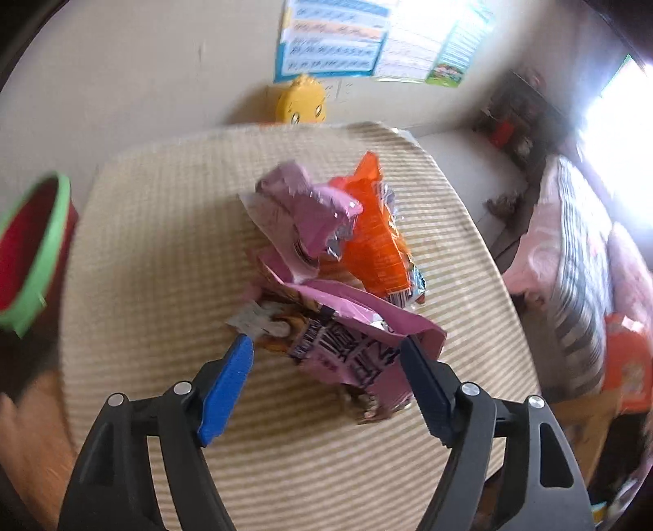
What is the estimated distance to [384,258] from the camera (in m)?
0.173

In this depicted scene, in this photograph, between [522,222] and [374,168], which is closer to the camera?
[374,168]

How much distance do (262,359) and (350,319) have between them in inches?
3.79

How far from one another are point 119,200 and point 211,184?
12.4 centimetres

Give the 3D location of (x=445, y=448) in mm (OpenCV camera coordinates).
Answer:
(112, 163, 175)

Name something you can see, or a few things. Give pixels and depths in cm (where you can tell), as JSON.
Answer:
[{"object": "yellow duck-shaped toy", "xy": [302, 103], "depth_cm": 53.9}, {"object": "striped mat", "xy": [164, 228], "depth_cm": 21.3}, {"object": "pink printed bag", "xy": [347, 340], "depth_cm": 13.1}, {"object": "poster", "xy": [366, 36]}]

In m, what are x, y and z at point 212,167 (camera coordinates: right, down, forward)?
(-0.137, -0.130, 0.260)

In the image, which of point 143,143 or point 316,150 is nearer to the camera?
point 316,150

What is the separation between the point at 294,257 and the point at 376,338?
79 mm

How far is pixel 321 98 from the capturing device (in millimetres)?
579

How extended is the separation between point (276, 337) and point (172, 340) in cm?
10.5

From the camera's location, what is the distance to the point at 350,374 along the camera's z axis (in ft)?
0.428

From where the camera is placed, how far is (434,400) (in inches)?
2.82

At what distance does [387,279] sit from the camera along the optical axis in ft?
0.572

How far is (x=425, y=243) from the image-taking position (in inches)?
10.79

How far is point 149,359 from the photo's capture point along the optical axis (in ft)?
0.527

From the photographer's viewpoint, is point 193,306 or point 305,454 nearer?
point 305,454

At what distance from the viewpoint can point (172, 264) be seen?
200 mm
